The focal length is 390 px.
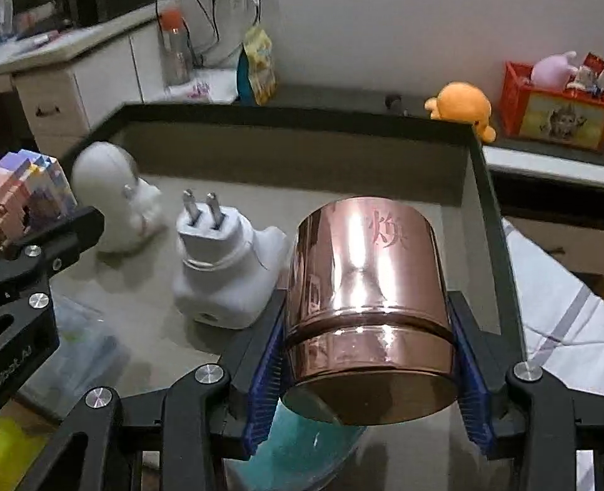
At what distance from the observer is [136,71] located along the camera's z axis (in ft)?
3.333

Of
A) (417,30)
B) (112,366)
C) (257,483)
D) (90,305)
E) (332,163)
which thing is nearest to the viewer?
(257,483)

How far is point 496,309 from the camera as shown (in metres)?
0.146

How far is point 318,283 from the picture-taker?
0.316ft

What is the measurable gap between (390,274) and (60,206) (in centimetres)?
15.1

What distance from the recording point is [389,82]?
3.654ft

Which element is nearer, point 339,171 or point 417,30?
point 339,171

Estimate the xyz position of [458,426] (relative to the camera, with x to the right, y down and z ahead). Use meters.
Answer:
(0.065, 0.082, 0.147)

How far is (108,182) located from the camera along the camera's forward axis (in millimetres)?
206

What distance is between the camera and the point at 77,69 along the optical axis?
0.792 m

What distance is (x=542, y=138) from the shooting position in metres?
0.878

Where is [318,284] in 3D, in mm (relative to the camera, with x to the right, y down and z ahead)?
(4, 10, 96)

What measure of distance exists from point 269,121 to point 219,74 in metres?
1.056

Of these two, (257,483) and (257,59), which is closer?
(257,483)

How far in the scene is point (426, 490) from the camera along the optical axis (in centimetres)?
12.9

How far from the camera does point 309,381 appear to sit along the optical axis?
0.278 feet

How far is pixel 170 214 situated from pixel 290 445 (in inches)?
7.70

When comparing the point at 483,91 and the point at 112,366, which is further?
the point at 483,91

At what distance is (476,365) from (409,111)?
1.013 metres

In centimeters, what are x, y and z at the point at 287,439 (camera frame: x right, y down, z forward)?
(-0.7, 6.2, 11.3)

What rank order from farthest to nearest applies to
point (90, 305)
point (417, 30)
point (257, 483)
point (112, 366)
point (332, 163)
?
point (417, 30), point (332, 163), point (90, 305), point (112, 366), point (257, 483)

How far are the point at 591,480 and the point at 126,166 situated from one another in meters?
0.290

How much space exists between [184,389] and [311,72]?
1.238 meters
